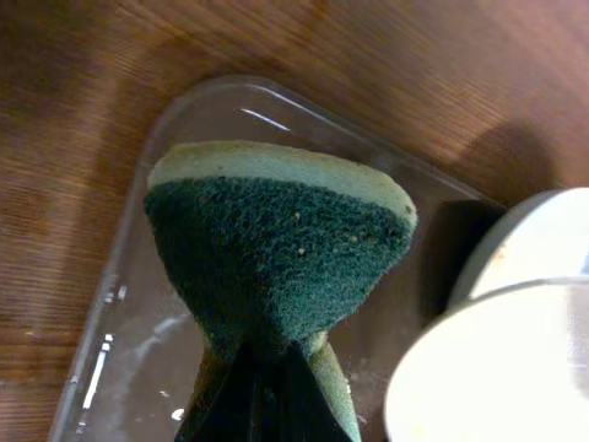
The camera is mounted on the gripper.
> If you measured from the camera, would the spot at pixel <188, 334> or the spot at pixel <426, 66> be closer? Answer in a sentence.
The spot at pixel <188, 334> is closer.
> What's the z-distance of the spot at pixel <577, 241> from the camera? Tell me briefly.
About 0.363 metres.
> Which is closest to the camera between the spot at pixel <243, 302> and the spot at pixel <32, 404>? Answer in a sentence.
I'd say the spot at pixel <243, 302>.
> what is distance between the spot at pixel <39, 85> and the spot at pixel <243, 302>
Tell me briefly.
Somewhere around 0.129 metres.
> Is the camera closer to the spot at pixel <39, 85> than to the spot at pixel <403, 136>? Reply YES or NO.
YES
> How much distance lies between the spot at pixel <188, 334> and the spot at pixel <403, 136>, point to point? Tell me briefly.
Roughly 0.174 metres in a straight line.
